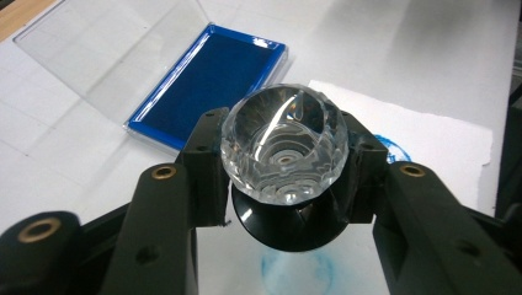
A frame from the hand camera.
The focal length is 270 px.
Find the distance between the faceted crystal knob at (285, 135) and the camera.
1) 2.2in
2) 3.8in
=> 2
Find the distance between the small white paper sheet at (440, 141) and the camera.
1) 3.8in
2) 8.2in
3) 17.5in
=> 2
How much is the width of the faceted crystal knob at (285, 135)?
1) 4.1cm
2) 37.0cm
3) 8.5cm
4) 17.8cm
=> 1
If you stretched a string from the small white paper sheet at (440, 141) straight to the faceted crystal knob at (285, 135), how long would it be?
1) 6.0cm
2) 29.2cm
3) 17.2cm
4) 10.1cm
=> 3
